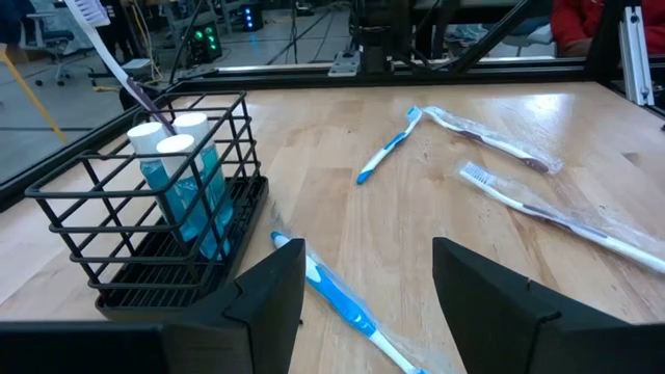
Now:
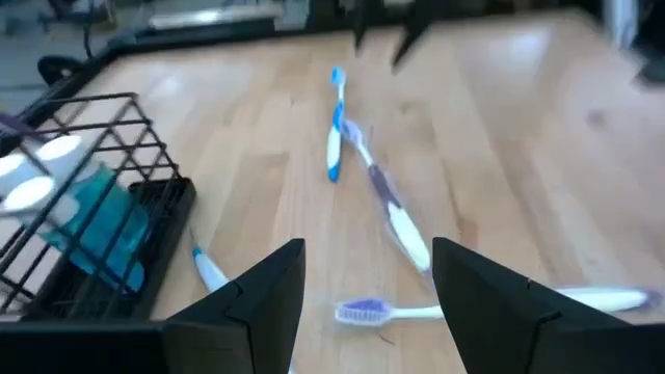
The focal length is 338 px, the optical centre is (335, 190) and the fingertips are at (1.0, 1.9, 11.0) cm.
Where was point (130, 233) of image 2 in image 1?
[224, 212]
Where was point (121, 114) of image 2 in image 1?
[235, 105]
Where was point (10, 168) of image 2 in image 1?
[152, 131]
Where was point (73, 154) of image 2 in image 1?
[202, 125]
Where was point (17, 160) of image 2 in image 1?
[156, 125]
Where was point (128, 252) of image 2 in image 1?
[223, 224]
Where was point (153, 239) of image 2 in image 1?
[238, 221]
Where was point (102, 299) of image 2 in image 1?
[201, 262]
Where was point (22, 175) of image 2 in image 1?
[159, 136]
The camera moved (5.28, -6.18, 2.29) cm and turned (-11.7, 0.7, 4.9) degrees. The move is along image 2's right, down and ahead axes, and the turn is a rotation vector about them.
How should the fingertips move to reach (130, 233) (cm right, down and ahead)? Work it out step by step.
Same point in image 1: (224, 212)
Lens distortion: small
With the camera's turn undone = (224, 212) rotated by (11.7, -0.7, -4.9) degrees = (218, 152)
Disparity in x = 218 - 130 = 88 px
Pixels from centre = 218 - 335 = -117 px
Depth = (focal length · move right - pixels from centre · move ahead) / disparity = (338 · 5.28 - (-117) · 2.29) / 88 = (1784.64 - (-267.93)) / 88 = 2052.57 / 88 = 23.3 cm
Right of the camera ≈ -14.3 cm
Down from the camera ≈ 3.0 cm
From the fingertips = (right, down, depth) - fingertips = (-14.3, 3.0, 23.3) - (1.0, 1.9, 11.0) = (-15.3, 1.1, 12.3) cm
Would closing now pinch that exact spot? no
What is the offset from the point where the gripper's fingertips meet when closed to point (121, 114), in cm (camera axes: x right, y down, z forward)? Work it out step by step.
Same point in image 1: (235, 105)
Lens distortion: small
With the camera's turn undone = (235, 105) rotated by (11.7, -0.7, -4.9) degrees = (212, 36)
Disparity in x = 212 - 121 = 91 px
Pixels from centre = 212 - 335 = -123 px
Depth = (focal length · move right - pixels from centre · move ahead) / disparity = (338 · 5.28 - (-123) · 2.29) / 91 = (1784.64 - (-281.67)) / 91 = 2066.31 / 91 = 22.7 cm
Right of the camera ≈ -14.6 cm
Down from the camera ≈ -5.1 cm
From the fingertips = (right, down, depth) - fingertips = (-14.6, -5.1, 22.7) - (1.0, 1.9, 11.0) = (-15.6, -7.0, 11.7) cm
Would closing now pinch that exact spot? no
